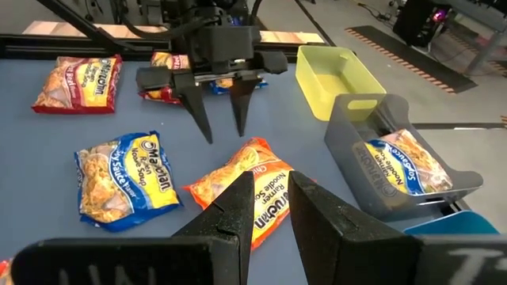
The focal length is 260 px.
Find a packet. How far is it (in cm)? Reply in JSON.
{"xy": [127, 194], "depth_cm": 30.3}
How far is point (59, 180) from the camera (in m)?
0.33
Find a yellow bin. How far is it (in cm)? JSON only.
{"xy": [333, 74], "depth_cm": 60.9}
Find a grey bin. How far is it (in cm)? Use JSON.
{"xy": [368, 115], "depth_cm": 48.7}
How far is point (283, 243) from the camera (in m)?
0.31
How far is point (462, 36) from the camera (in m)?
2.93
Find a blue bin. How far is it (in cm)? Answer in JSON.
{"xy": [463, 222], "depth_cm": 31.4}
